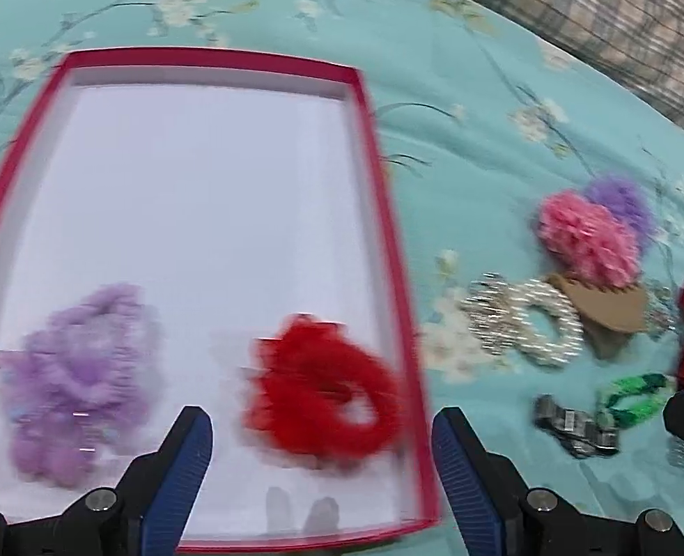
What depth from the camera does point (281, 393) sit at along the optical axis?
0.167 metres

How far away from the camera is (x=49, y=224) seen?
0.191 meters

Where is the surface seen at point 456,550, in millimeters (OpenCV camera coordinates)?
(55, 124, 165)

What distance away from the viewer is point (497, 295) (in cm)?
24.9

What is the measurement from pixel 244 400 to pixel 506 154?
0.284 meters

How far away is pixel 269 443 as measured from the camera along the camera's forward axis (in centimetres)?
17.2

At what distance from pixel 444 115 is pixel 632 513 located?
0.320 m

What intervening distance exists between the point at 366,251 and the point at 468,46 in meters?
0.258

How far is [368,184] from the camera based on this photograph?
0.838ft

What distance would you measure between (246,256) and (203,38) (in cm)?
19.2

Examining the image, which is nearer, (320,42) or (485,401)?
(485,401)

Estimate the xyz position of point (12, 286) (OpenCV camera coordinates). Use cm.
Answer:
(-16.5, 0.1, 16.9)

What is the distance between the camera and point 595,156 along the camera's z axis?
36.3 centimetres

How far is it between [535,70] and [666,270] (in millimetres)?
240

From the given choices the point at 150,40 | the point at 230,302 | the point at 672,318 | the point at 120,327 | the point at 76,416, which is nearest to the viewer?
the point at 76,416

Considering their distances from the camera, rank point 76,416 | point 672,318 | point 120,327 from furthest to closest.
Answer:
point 672,318 → point 120,327 → point 76,416

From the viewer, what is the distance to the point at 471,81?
34.4 centimetres

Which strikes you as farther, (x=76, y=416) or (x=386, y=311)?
(x=386, y=311)

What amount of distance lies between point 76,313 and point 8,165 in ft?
0.342

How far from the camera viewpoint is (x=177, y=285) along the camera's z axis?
198mm

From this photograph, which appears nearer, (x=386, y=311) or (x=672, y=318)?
(x=386, y=311)

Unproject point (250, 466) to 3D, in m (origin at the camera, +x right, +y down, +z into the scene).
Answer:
(-0.038, 0.079, 0.165)

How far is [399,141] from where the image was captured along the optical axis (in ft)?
0.976
